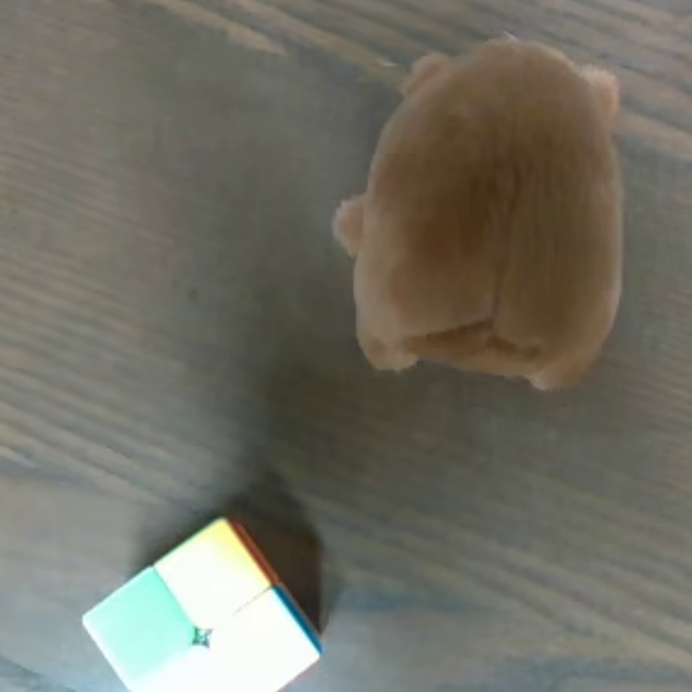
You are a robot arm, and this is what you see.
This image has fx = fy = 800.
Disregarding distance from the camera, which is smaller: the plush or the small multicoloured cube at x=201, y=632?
The small multicoloured cube
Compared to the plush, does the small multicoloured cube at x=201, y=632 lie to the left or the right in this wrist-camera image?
Left
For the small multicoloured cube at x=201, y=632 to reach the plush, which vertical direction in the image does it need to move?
Up
